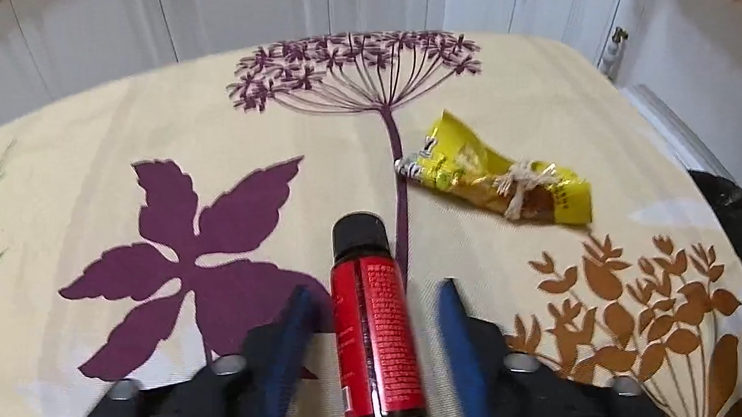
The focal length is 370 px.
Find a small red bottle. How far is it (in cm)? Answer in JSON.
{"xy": [380, 378], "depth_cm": 8.8}
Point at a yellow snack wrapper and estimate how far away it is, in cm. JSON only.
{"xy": [453, 161], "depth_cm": 14.9}
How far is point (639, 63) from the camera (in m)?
0.44
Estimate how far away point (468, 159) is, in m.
0.15
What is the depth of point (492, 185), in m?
0.14
